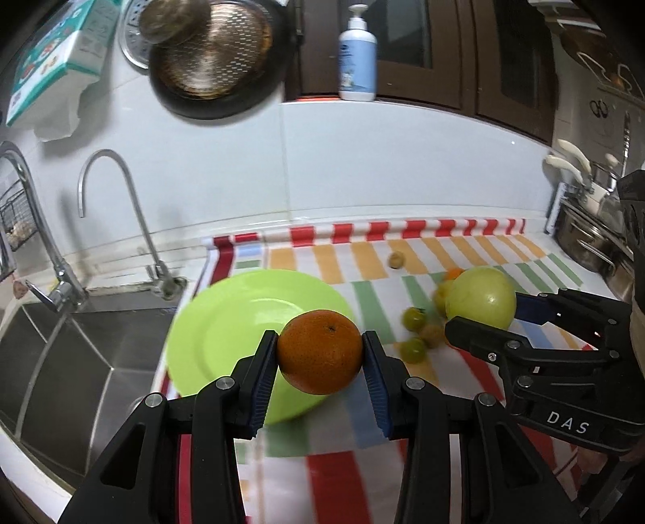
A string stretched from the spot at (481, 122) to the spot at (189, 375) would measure 24.3 inches.
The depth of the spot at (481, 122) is 13.4 inches.
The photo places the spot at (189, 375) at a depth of 8.5 inches.
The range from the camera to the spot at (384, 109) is 12.8 inches.
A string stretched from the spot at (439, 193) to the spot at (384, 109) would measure 7.7 inches.
